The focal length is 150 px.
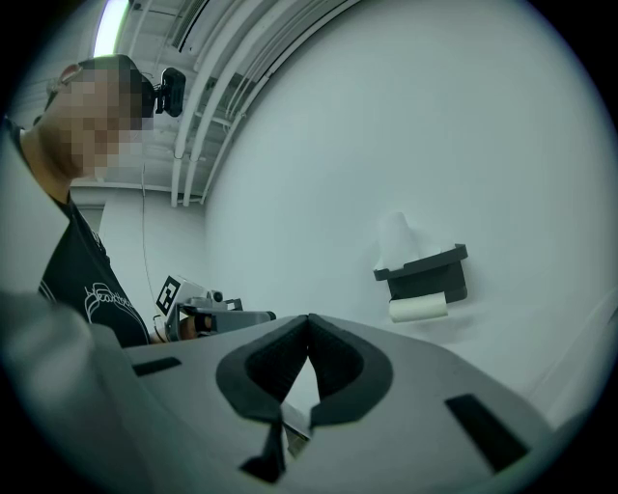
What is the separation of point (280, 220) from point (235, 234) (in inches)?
21.43

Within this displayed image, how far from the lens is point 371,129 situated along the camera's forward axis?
0.345 metres

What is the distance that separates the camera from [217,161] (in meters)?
1.270

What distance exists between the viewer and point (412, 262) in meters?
0.218

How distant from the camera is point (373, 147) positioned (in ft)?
1.137

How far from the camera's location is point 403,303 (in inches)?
8.99

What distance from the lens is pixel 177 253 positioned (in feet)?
5.110

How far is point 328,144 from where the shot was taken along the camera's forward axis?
44.6cm

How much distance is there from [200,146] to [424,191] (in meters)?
1.714

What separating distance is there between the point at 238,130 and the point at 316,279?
5.016 ft

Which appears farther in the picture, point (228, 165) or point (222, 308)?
point (228, 165)

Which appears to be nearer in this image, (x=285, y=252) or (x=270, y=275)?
(x=285, y=252)

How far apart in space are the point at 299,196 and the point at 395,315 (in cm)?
48.1

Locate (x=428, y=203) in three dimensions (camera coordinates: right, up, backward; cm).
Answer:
(26.6, 9.4, -26.8)

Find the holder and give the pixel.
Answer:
(425, 270)

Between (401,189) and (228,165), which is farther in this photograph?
(228,165)

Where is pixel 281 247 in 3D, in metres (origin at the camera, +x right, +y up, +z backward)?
(-0.118, -0.010, -0.609)

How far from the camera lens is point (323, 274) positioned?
465 mm
